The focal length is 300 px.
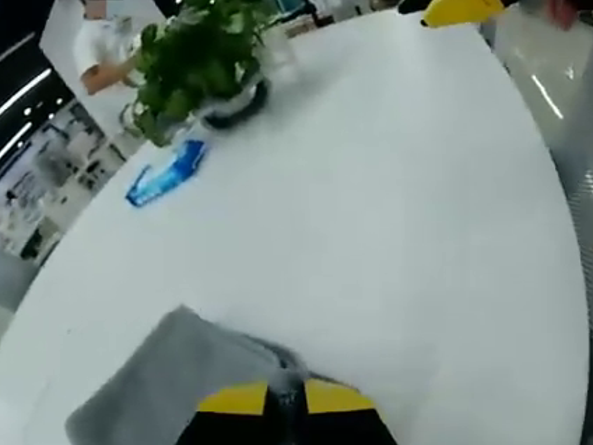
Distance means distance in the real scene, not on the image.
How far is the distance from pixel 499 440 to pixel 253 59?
0.660 meters

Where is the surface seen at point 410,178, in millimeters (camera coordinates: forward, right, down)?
(264, 107, -43)

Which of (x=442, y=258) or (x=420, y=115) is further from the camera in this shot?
(x=420, y=115)

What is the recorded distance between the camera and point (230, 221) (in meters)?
0.341

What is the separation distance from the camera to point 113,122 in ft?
9.935

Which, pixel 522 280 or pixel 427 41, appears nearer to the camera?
pixel 522 280

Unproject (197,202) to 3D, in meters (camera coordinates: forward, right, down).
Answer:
(0.417, -0.143, -0.032)

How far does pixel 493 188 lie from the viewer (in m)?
0.213

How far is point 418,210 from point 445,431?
16.9 centimetres

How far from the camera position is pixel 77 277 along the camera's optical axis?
46.4 cm

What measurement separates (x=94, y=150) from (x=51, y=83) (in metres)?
3.025

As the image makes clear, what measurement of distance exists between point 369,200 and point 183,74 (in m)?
0.436

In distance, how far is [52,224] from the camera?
195.6 cm

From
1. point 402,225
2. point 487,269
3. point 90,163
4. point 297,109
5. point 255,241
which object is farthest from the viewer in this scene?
point 90,163

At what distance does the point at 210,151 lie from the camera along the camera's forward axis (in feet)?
1.813

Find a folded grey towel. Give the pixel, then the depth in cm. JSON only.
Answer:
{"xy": [148, 399], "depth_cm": 15.7}

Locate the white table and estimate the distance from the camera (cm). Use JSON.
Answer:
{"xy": [379, 238], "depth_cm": 23.1}

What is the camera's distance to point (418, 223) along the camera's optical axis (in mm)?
223

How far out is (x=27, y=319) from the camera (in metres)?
0.486
